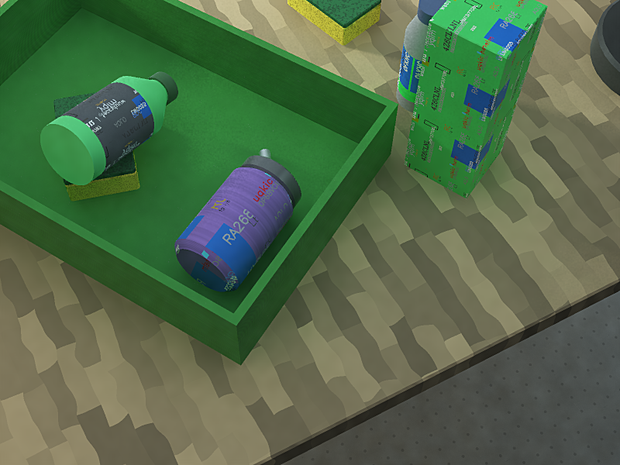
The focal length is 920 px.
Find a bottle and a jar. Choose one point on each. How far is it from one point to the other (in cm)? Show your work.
Bottle: at (107, 126), depth ≈ 77.2 cm
Jar: at (238, 224), depth ≈ 76.4 cm
Gap across the image ≈ 13.8 cm
Depth gap = 77.2 - 76.4 = 0.8 cm
Total distance = √(gap across the image² + depth gap²) = √(13.8² + 0.8²) = 13.8 cm
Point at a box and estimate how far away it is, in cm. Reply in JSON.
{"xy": [470, 87], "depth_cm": 74.7}
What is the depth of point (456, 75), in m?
0.746
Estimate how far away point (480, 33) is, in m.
0.712
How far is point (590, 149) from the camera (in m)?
0.894
